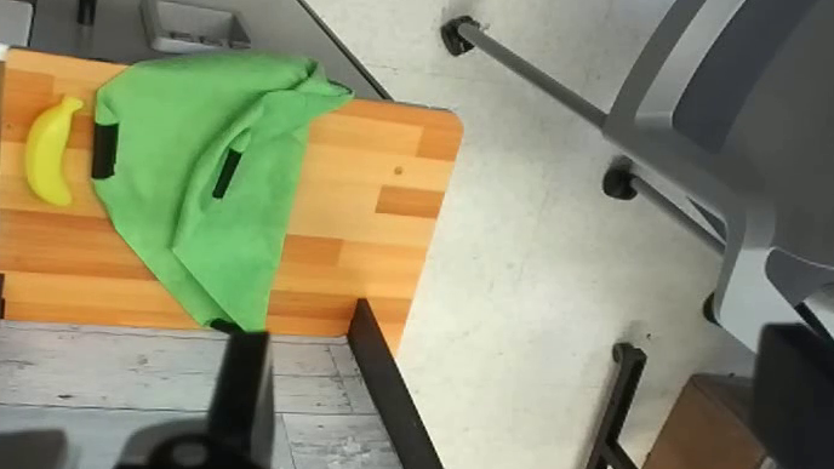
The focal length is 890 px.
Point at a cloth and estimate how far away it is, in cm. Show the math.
Location: (210, 164)
Opposite edges: (155, 277), (241, 51)
Size in pixels = sqrt((241 - 155)^2 + (277 - 51)^2) = 242 px
Actual size ≈ 20.5 cm
Distance = focal length * actual size / size in pixels = 890 * 20.5 / 242 = 75.4 cm
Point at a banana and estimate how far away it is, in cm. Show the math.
Location: (51, 153)
Opposite edges: (44, 201), (56, 104)
Size in pixels = sqrt((56 - 44)^2 + (201 - 104)^2) = 98 px
Actual size ≈ 7.9 cm
Distance = focal length * actual size / size in pixels = 890 * 7.9 / 98 = 71.7 cm
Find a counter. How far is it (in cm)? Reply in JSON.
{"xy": [367, 238], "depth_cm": 79.9}
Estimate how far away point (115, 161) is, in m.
0.727
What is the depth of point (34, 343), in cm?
76.3
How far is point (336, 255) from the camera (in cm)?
79.9
